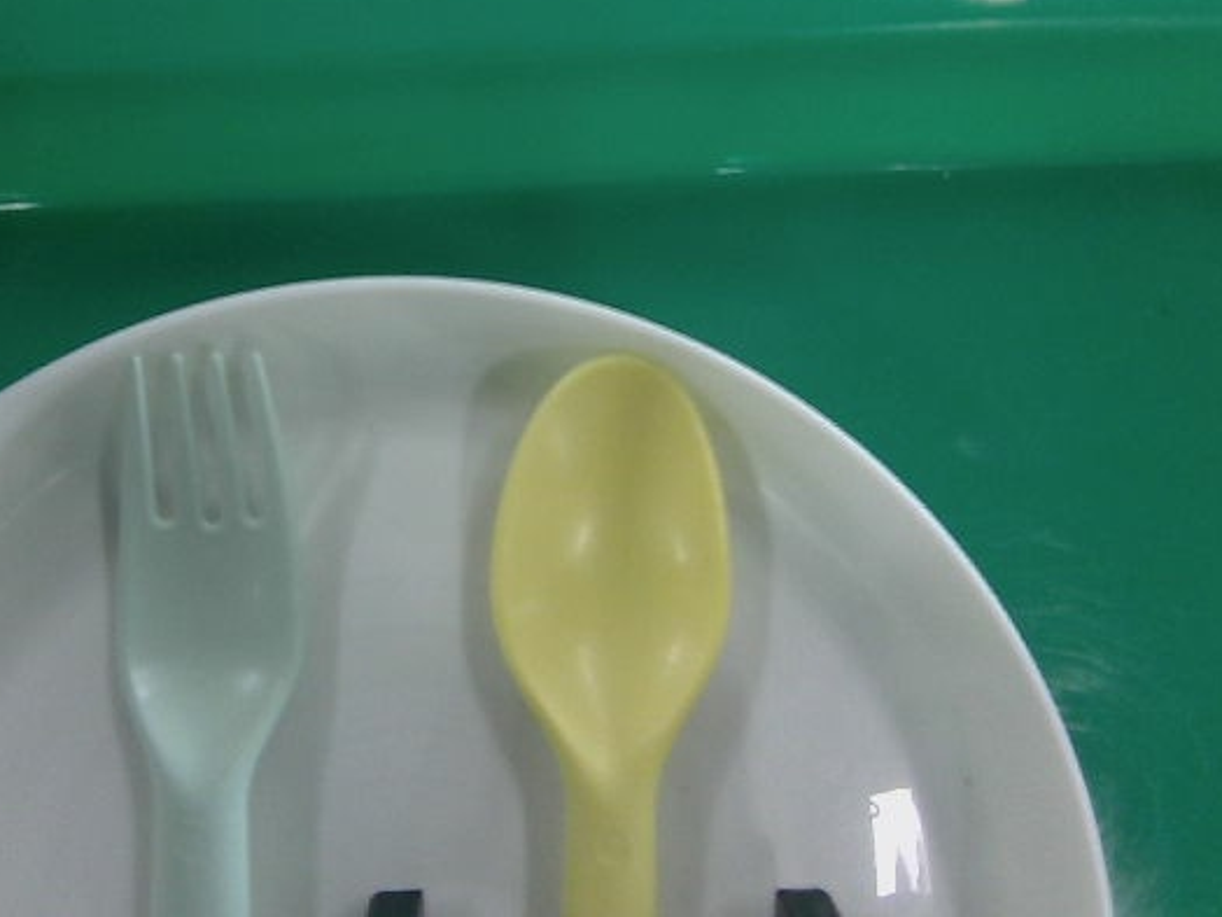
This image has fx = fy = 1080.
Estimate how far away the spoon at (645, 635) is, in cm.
14.9
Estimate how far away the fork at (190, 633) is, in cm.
14.4
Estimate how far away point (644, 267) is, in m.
0.165
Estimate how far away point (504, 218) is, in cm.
16.5
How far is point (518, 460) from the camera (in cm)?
15.0
